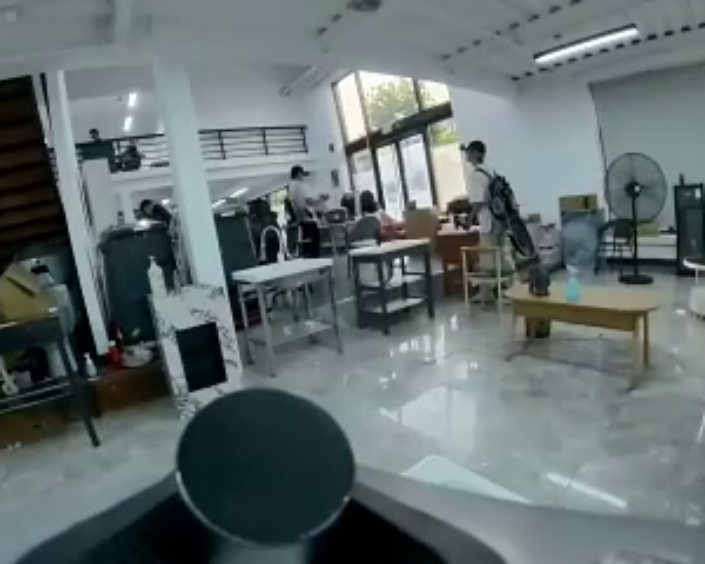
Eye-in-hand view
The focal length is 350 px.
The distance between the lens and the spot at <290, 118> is 595.8 centimetres.
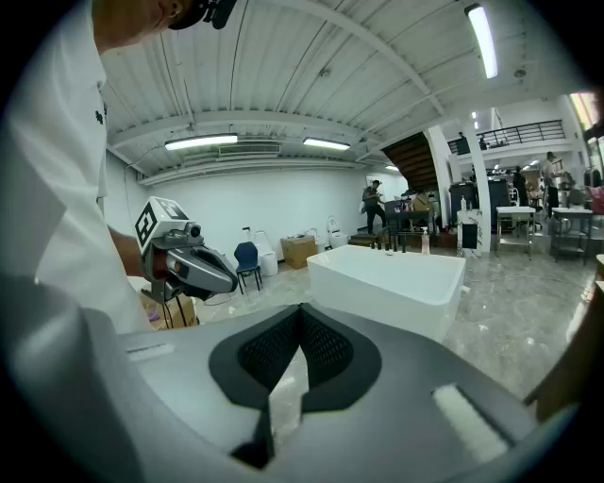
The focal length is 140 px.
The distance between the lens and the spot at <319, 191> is 414.1 centimetres.
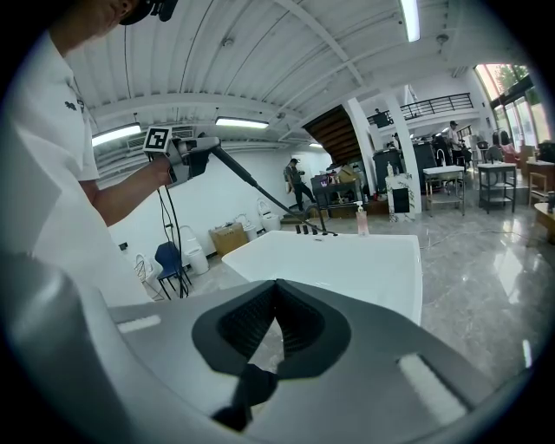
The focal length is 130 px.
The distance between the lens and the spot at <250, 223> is 357.5 centimetres.
